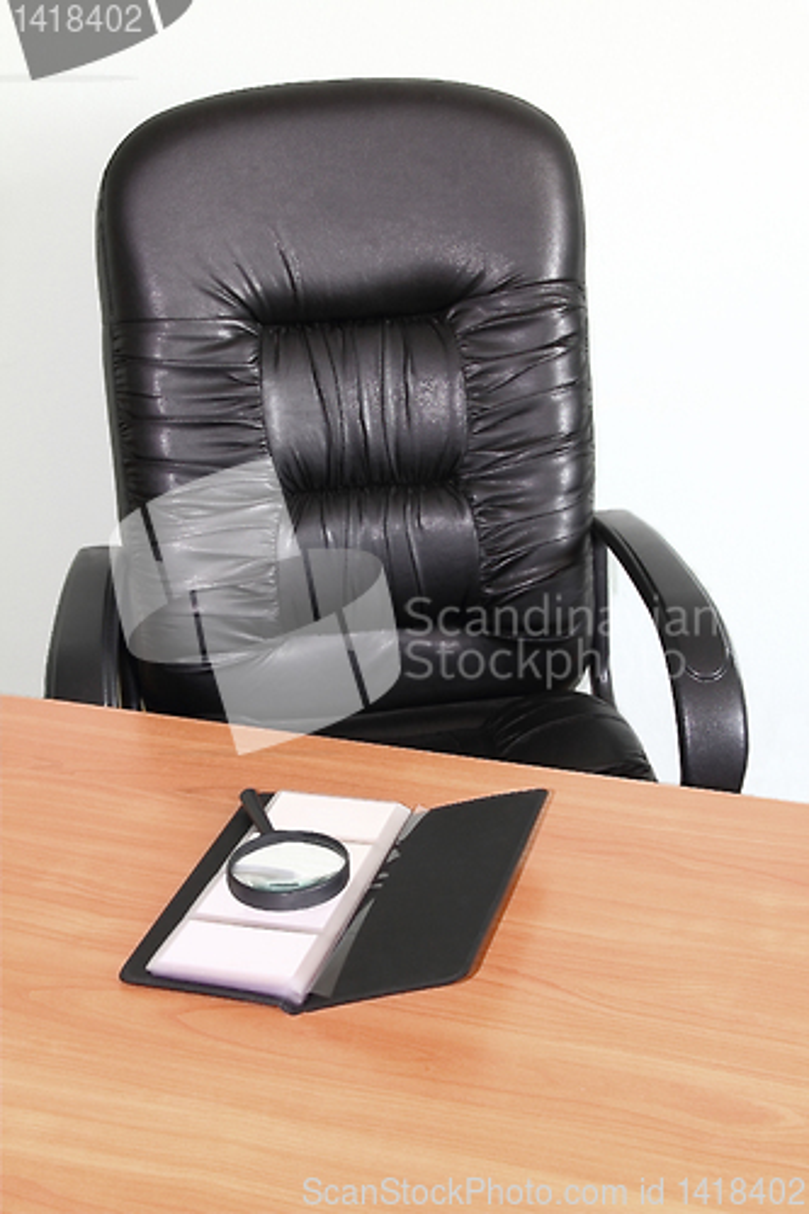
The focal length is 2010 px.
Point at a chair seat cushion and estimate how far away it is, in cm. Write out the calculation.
Location: (513, 732)
Edge pixels: (326, 729), (640, 744)
Apparent span = √((640 − 326)² + (744 − 729)²) = 314 px
Real span ≈ 29.8 cm
Depth = focal length × real span / apparent span = 2010 × 29.8 / 314 = 190.8 cm
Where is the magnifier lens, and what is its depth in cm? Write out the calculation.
Location: (287, 865)
Edge pixels: (232, 870), (343, 860)
Apparent span = √((343 − 232)² + (870 − 860)²) = 111 px
Real span ≈ 7.6 cm
Depth = focal length × real span / apparent span = 2010 × 7.6 / 111 = 137.6 cm
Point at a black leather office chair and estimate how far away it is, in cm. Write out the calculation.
Location: (387, 411)
Edge pixels: (202, 100), (606, 770)
Apparent span = √((606 − 202)² + (770 − 100)²) = 782 px
Real span ≈ 73.4 cm
Depth = focal length × real span / apparent span = 2010 × 73.4 / 782 = 188.7 cm
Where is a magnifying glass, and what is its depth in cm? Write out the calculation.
Location: (285, 865)
Edge pixels: (236, 851), (346, 882)
Apparent span = √((346 − 236)² + (882 − 851)²) = 114 px
Real span ≈ 7.7 cm
Depth = focal length × real span / apparent span = 2010 × 7.7 / 114 = 135.8 cm
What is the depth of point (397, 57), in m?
2.249
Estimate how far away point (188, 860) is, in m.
1.432
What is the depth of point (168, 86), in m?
2.298
